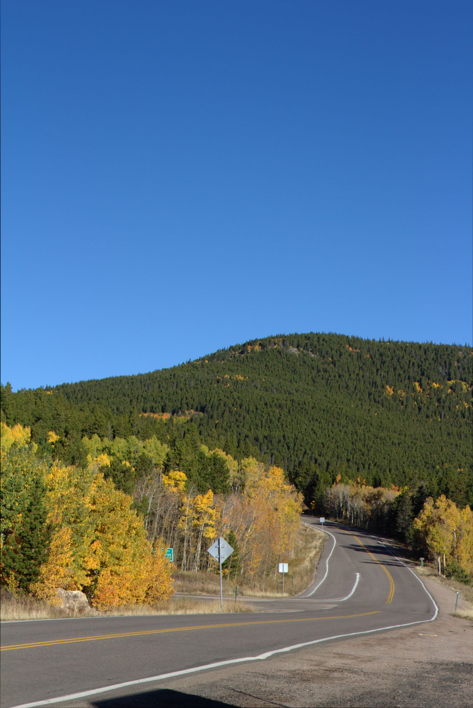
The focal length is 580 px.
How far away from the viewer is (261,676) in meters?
10.4

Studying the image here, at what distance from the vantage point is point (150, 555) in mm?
36031

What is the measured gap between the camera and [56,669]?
10266 mm

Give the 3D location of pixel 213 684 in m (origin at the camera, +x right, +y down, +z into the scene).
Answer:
(-0.39, 5.45, 9.52)

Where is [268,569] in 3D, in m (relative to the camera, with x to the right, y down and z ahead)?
(4.40, 29.34, 78.56)

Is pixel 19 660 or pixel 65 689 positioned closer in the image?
pixel 65 689

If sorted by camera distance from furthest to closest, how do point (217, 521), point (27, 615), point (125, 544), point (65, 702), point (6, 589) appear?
point (217, 521), point (125, 544), point (6, 589), point (27, 615), point (65, 702)

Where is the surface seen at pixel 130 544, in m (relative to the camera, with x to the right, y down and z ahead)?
(-7.18, 12.89, 39.09)

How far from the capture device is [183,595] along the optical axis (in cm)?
4228

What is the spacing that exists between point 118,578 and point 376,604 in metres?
21.7

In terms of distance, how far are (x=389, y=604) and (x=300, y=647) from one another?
113 feet

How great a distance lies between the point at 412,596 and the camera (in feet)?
172

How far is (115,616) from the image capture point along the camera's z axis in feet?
70.7

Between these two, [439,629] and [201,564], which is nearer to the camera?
[439,629]

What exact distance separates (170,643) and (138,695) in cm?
592

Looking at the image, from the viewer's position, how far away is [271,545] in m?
74.9

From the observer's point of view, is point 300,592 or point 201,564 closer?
point 300,592

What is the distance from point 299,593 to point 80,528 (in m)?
27.9

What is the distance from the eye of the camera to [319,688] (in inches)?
376

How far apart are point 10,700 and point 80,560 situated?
105ft

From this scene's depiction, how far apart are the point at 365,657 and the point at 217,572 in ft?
191

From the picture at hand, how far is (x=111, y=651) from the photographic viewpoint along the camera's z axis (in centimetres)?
1244

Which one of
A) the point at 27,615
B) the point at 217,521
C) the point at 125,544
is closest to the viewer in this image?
the point at 27,615
